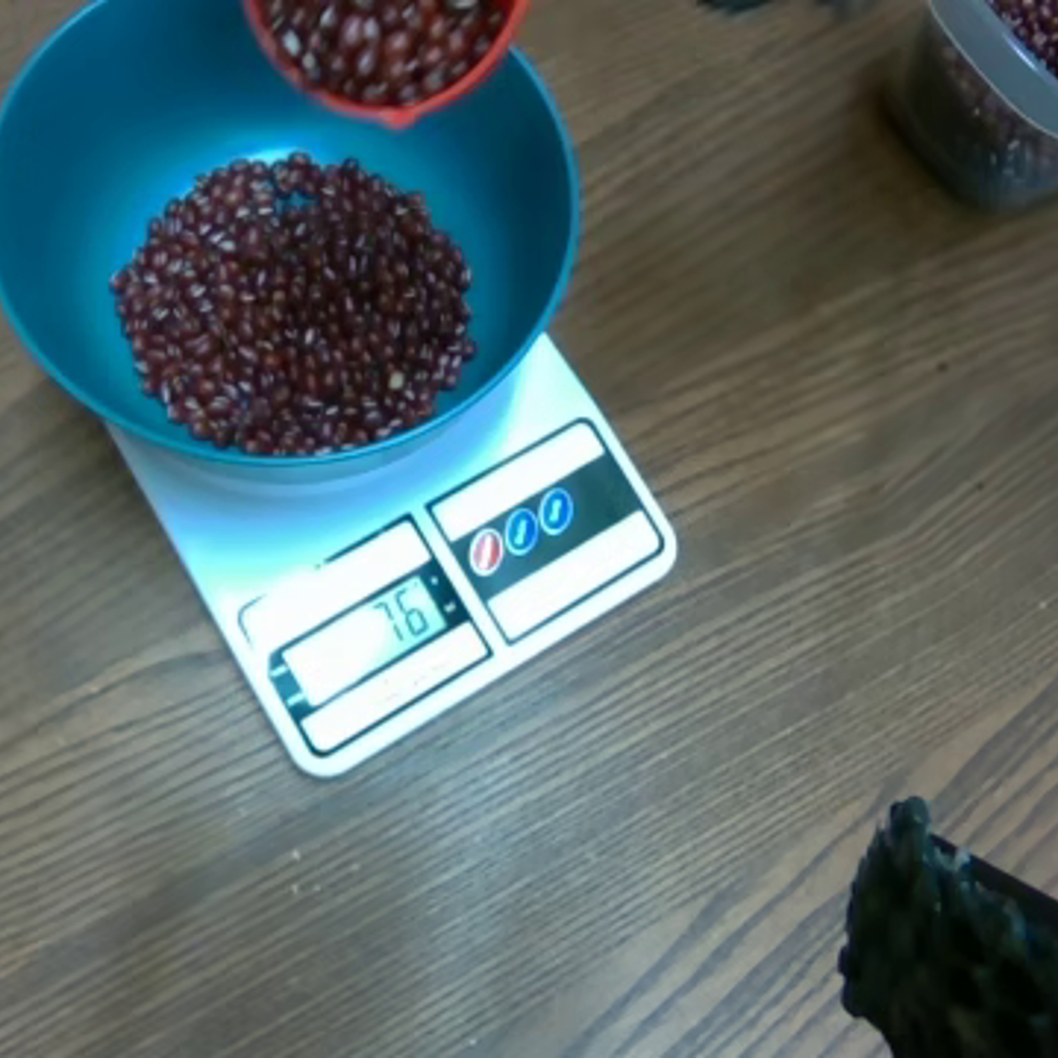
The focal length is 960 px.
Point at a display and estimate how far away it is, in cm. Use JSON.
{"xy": [398, 618], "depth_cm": 31.9}
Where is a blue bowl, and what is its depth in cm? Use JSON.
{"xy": [151, 101], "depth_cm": 31.2}
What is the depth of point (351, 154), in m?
0.340
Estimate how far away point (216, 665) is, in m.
0.328
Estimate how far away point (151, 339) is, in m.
0.313
